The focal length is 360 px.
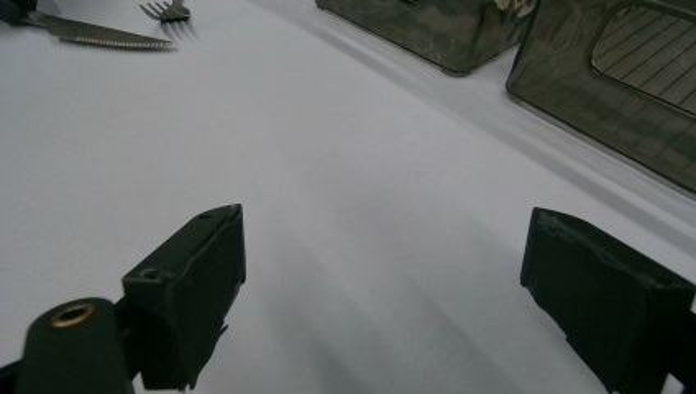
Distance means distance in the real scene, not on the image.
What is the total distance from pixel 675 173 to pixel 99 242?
249mm

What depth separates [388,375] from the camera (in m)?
0.114

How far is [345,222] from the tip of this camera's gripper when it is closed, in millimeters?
41

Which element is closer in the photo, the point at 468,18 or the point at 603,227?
the point at 603,227

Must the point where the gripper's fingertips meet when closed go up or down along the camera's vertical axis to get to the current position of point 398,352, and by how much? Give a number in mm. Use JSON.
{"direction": "down", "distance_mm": 43}

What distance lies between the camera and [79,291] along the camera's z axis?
13.7cm

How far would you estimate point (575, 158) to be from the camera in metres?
0.170

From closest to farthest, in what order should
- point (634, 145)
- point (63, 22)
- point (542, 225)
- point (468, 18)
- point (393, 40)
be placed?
point (542, 225) < point (634, 145) < point (468, 18) < point (393, 40) < point (63, 22)

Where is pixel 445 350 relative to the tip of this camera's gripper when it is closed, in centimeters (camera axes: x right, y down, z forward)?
(2.4, 4.2, 0.6)

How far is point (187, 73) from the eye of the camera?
23.2 centimetres

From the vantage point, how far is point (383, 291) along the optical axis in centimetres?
13.2

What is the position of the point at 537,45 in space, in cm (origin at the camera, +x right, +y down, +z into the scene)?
(9.2, -7.4, 17.1)

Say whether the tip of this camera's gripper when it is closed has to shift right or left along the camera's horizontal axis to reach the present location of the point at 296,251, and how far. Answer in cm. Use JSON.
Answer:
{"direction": "left", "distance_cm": 3.0}

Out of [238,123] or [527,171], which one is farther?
[238,123]

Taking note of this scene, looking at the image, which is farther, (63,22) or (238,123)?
(63,22)

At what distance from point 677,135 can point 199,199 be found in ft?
0.673

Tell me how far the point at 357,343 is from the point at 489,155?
0.110 meters

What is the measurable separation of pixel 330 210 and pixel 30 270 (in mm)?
125

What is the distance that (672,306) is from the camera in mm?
60

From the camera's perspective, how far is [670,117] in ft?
0.468

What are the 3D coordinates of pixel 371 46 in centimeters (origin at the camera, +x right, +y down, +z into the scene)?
(1.7, -10.3, 24.2)

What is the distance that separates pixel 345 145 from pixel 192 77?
11.9 cm

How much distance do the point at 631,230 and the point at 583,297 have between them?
94mm

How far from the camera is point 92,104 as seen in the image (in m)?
0.214

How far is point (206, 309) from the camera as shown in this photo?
0.235 ft

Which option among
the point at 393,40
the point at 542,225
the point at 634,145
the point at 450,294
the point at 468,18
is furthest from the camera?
the point at 393,40

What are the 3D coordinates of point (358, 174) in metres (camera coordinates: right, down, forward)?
(0.006, -0.011, 0.169)
